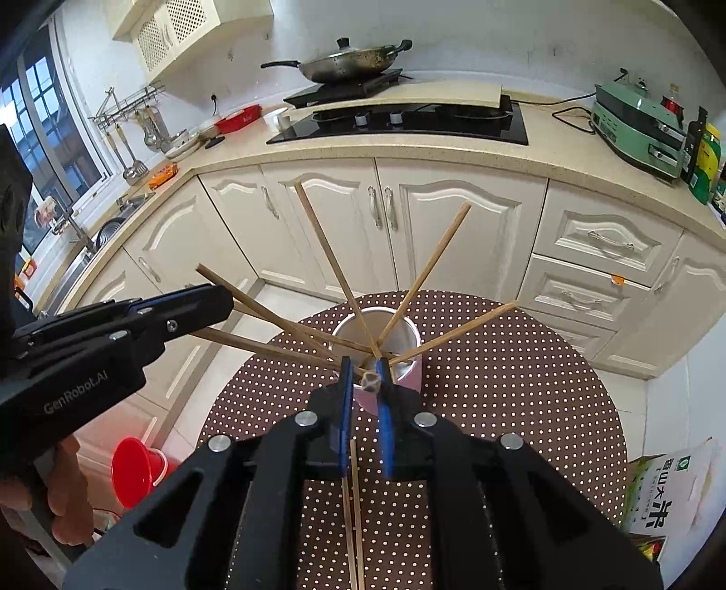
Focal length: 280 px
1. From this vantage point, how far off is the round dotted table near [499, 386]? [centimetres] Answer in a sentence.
The round dotted table near [499, 386] appears at a camera distance of 28.7 cm.
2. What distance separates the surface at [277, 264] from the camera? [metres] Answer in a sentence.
The surface at [277, 264] is at a depth of 1.239 m.
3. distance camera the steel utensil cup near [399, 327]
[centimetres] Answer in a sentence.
The steel utensil cup near [399, 327] sits 25.3 cm from the camera.
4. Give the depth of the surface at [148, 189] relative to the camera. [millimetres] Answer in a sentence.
Looking through the camera, the surface at [148, 189] is about 926 mm away.
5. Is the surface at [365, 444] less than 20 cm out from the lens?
no
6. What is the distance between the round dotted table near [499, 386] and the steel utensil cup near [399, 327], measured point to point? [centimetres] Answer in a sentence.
A string stretched from the round dotted table near [499, 386] to the steel utensil cup near [399, 327] would measure 15.2 cm.
